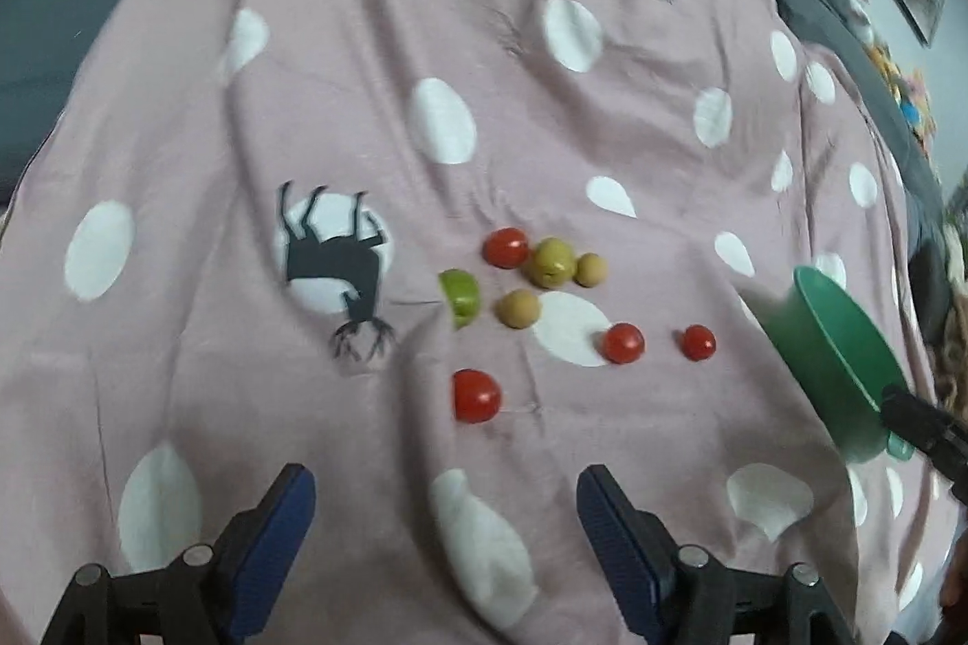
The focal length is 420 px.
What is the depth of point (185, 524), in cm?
14.6
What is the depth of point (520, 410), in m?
0.234
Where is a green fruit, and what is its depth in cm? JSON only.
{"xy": [460, 298], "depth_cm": 25.0}
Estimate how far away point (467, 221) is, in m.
0.311
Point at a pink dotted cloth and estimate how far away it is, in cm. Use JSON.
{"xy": [381, 118], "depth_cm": 26.9}
